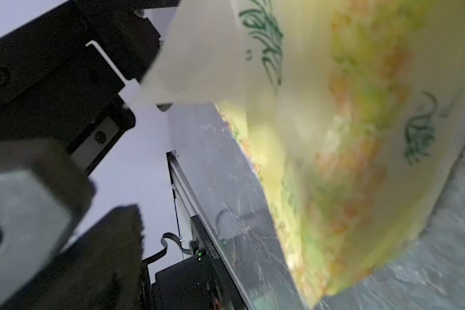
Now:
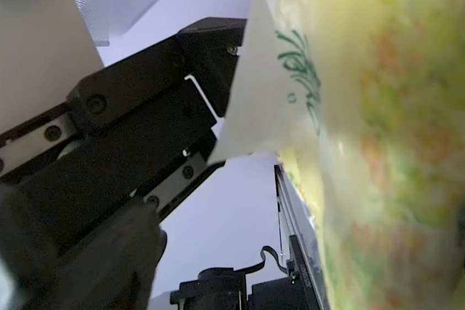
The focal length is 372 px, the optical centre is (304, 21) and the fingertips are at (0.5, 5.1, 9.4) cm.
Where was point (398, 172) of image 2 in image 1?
[365, 97]
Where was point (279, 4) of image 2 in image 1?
out of view
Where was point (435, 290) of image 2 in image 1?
[383, 186]
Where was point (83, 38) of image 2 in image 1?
out of view
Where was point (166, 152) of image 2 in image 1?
[77, 121]
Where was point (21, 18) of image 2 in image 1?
out of view
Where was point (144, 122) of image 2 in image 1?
[49, 93]
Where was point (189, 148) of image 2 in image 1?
[99, 114]
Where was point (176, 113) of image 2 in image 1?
[83, 80]
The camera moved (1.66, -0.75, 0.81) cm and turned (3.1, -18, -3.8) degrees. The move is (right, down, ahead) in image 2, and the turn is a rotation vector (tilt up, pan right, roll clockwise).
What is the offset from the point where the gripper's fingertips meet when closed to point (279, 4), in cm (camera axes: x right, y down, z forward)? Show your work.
Same point in image 1: out of view, so can't triangulate
Estimated depth ≈ 9.3 cm
Right of the camera = (x - centre x) × depth / focal length = (279 - 304) × 9.3 / 372 = -0.6 cm
Down from the camera = (y - centre y) × depth / focal length = (4 - 21) × 9.3 / 372 = -0.4 cm
Offset = (right, down, depth) - fingertips = (-0.6, -0.4, 9.3) - (0.5, 5.1, 9.4) = (-1.1, -5.5, -0.1) cm
Between the fingers? no
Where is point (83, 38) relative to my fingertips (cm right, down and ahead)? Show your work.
Same point in image 1: out of view, so can't triangulate
Estimated depth ≈ 15.7 cm
Right of the camera = (x - centre x) × depth / focal length = (83 - 304) × 15.7 / 372 = -9.3 cm
Down from the camera = (y - centre y) × depth / focal length = (38 - 21) × 15.7 / 372 = 0.7 cm
Offset = (right, down, depth) - fingertips = (-9.3, 0.7, 15.7) - (0.5, 5.1, 9.4) = (-9.8, -4.4, 6.3) cm
Between the fingers? no
